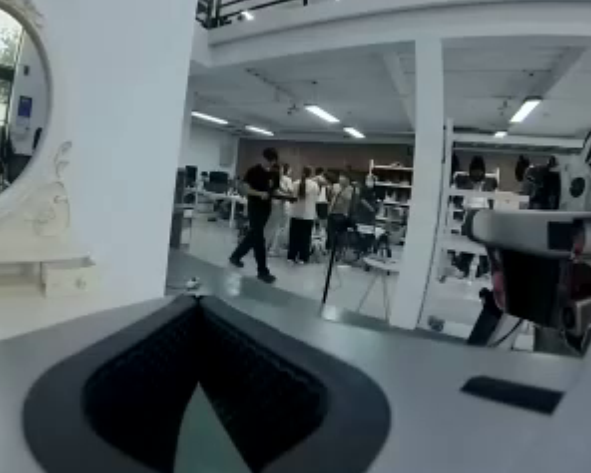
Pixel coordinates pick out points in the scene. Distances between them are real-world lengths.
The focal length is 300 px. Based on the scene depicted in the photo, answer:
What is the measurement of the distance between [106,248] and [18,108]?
57.7 centimetres

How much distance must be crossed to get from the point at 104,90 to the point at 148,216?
53.2 centimetres

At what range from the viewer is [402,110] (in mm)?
4881

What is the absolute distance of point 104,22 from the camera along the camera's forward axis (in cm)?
68.8

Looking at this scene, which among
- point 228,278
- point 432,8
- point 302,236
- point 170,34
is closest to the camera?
point 170,34

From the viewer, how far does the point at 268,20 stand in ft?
9.254

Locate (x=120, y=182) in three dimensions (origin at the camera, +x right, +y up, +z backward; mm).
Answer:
(-620, 171, -949)

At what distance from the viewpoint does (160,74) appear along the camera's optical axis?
0.981 metres

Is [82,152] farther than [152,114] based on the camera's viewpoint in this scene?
No

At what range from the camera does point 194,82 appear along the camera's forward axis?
3.851 metres

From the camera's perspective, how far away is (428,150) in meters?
2.394

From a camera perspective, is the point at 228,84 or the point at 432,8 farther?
the point at 228,84

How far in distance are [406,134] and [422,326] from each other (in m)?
4.098

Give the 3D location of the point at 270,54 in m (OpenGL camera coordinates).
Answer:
(-0.192, 2.013, -2.985)

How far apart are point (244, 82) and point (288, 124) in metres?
1.226

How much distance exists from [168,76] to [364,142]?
511.6 centimetres

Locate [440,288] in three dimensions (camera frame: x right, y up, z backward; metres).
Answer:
(1.319, -0.504, -2.879)

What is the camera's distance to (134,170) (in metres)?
0.997

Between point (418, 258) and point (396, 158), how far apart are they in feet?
11.922

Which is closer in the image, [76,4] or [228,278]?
[76,4]

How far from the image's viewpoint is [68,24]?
1.901 feet

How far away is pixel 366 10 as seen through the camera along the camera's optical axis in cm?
238.7

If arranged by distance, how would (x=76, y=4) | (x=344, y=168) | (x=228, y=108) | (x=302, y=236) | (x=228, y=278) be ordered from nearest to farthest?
1. (x=76, y=4)
2. (x=228, y=278)
3. (x=228, y=108)
4. (x=302, y=236)
5. (x=344, y=168)
